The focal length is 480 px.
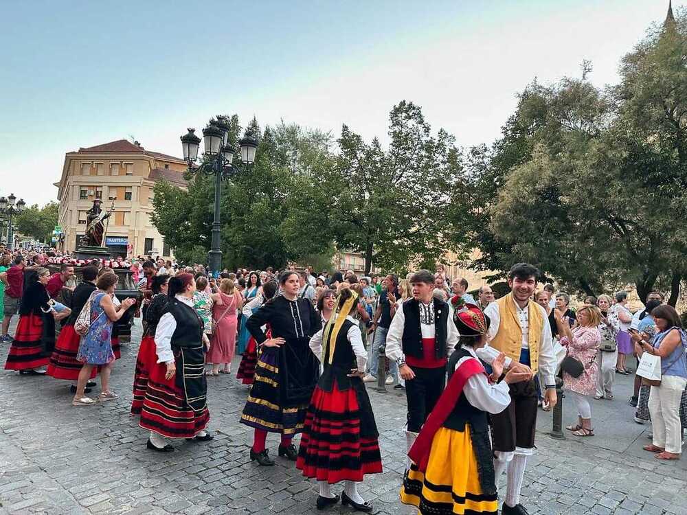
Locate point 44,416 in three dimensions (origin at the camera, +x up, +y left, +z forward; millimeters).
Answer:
(-2115, 3979, 6375)

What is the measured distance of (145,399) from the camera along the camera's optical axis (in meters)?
5.32

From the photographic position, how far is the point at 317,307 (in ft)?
18.5

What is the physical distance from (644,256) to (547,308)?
579 inches

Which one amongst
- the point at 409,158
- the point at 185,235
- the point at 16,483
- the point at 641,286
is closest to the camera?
the point at 16,483

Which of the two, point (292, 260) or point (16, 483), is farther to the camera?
point (292, 260)

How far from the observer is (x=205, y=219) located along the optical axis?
3366 centimetres

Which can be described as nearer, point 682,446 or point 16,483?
point 16,483

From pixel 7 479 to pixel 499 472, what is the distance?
4.50 meters

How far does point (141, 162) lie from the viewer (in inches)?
2518

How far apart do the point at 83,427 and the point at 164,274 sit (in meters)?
2.49

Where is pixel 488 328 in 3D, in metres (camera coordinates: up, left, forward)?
(-0.61, -1.24, 4.12)

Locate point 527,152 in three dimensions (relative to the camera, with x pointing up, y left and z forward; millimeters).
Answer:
(5689, -10016, 26031)

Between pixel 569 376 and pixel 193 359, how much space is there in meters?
5.22

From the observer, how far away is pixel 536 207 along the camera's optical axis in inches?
853

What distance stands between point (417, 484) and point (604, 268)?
61.6ft

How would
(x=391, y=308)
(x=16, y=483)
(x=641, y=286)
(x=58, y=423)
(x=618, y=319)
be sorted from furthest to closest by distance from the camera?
(x=641, y=286) → (x=618, y=319) → (x=391, y=308) → (x=58, y=423) → (x=16, y=483)

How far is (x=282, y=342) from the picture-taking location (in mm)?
4828

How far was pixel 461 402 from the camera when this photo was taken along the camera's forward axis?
3287 millimetres

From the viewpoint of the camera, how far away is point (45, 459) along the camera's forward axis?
5.02m

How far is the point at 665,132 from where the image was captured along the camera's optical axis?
17.6 m

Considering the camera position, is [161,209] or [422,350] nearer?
[422,350]

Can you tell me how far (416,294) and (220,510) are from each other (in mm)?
2581
